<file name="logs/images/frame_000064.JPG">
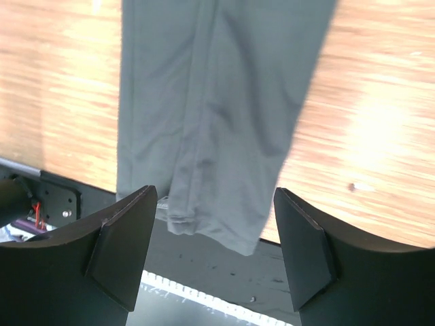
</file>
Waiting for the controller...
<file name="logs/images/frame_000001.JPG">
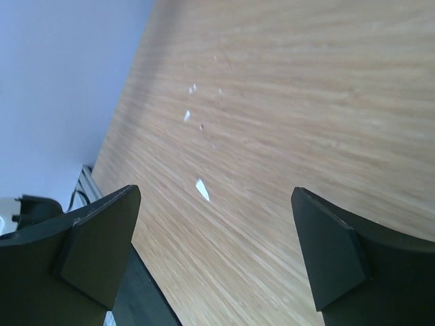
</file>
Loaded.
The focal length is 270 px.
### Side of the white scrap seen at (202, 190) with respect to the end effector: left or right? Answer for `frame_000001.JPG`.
left

